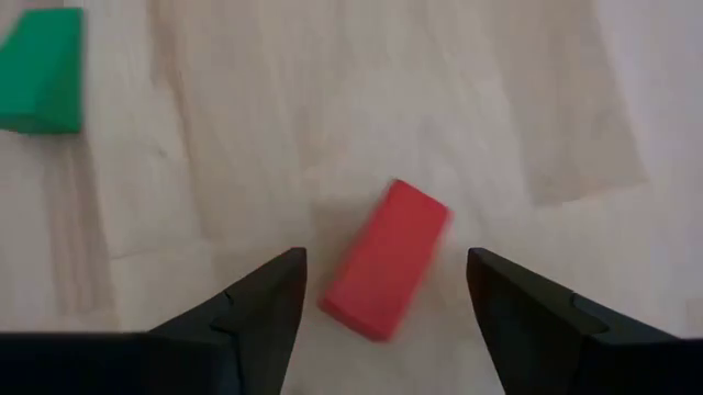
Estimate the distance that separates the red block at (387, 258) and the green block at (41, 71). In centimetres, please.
about 17 cm
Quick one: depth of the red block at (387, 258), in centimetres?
about 13 cm
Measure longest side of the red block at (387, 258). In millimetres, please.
about 59 mm
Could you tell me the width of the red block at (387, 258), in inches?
about 1 in
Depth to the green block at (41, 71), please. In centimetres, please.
about 15 cm
